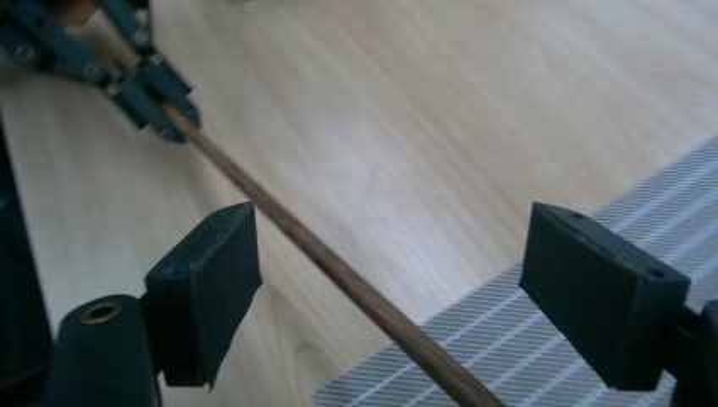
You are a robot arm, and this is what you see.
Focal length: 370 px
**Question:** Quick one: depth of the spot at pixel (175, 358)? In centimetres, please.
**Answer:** 7 centimetres

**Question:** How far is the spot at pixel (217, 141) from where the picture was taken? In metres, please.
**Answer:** 0.22 metres

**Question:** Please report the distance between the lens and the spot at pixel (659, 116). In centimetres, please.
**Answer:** 23 centimetres

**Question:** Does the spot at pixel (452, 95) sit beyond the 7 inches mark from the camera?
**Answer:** yes

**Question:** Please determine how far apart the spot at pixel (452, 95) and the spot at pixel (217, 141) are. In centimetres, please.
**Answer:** 15 centimetres

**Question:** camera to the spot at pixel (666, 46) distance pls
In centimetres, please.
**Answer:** 26 centimetres

